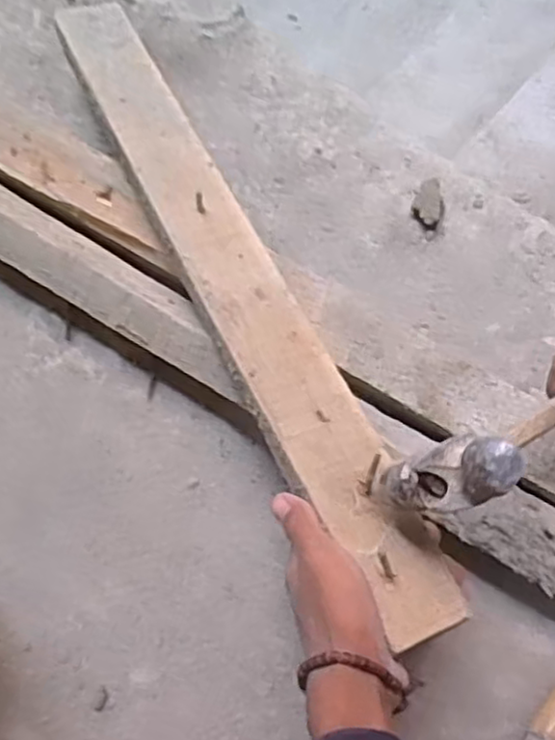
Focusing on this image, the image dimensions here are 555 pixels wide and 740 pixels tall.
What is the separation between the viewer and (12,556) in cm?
52.9

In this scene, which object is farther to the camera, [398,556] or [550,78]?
[550,78]

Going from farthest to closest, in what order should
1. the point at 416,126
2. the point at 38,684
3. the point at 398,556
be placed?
the point at 416,126, the point at 38,684, the point at 398,556

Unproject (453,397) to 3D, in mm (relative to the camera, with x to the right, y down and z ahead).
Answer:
(126, 21, 497)

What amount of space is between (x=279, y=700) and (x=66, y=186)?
42.2 centimetres

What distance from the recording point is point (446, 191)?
616 millimetres

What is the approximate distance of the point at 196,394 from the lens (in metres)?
0.56

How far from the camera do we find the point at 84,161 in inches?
24.20

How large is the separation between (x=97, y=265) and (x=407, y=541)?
0.31m

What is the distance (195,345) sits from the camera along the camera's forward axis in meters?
0.52

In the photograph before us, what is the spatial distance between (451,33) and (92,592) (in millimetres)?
1319

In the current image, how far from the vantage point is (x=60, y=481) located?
0.56m

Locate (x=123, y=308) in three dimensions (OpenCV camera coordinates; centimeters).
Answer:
(-10.5, -3.9, 54.0)

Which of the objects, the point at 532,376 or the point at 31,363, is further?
the point at 31,363

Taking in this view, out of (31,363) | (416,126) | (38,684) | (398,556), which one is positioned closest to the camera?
(398,556)

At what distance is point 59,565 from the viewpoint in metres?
0.52

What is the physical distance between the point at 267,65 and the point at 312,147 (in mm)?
96

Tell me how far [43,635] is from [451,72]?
1.27 meters

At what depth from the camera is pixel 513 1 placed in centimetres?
144.9

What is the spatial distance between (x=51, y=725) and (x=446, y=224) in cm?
48.3

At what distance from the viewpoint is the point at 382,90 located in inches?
59.64

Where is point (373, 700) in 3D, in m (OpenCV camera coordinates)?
(0.046, 0.160, 0.323)

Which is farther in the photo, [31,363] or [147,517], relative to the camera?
[31,363]
